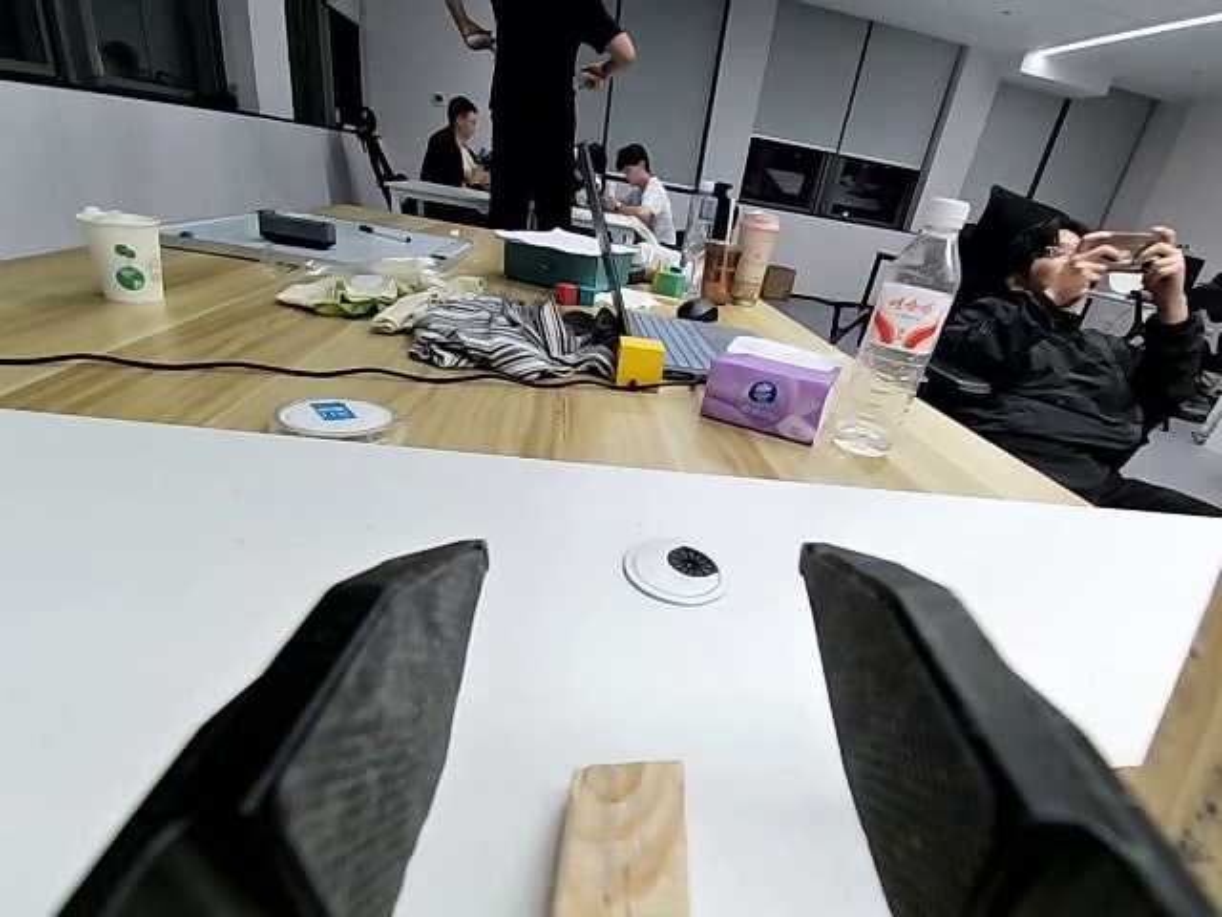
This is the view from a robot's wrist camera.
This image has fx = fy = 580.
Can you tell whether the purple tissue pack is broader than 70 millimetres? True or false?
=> True.
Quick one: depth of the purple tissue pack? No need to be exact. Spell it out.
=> Five hundred sixty-eight millimetres.
